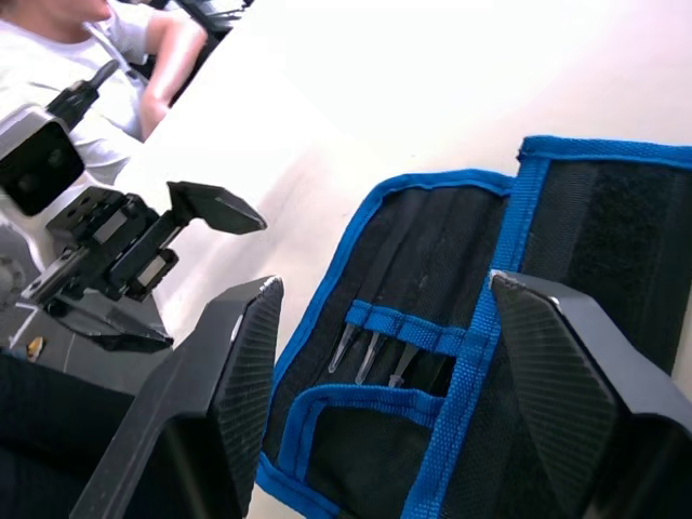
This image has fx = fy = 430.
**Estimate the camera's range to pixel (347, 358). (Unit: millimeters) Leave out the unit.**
194

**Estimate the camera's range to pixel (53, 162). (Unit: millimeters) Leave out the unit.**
214

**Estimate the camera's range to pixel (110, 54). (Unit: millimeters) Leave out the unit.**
882

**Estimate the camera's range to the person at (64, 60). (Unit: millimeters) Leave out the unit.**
845

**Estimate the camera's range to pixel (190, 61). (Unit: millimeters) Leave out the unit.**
889

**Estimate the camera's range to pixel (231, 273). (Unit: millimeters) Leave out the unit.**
307

